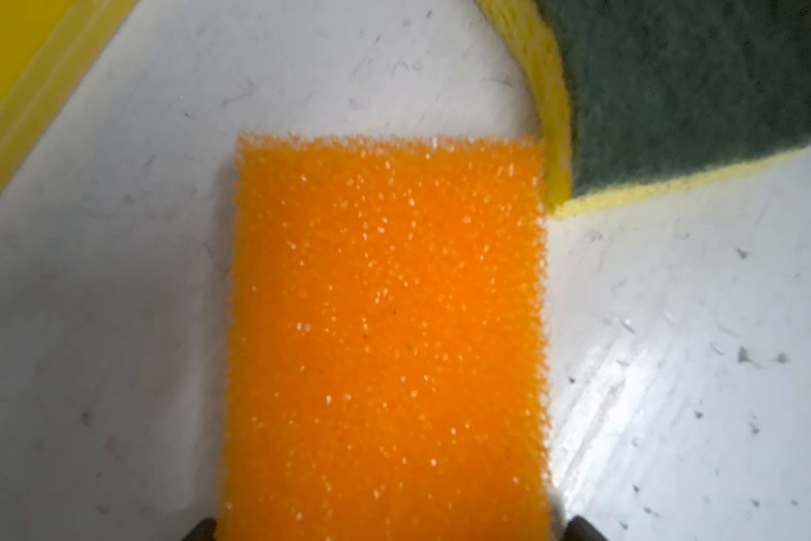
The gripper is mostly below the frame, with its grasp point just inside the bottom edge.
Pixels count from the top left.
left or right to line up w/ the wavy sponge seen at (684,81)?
Right.
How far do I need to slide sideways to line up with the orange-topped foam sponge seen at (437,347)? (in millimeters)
10 mm to the right.
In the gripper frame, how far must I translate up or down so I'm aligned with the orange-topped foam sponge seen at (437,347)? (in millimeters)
46 mm up.
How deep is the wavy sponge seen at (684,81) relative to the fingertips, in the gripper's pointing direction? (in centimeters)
3.3 cm.
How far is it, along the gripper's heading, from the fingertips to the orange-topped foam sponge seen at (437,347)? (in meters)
0.007 m.
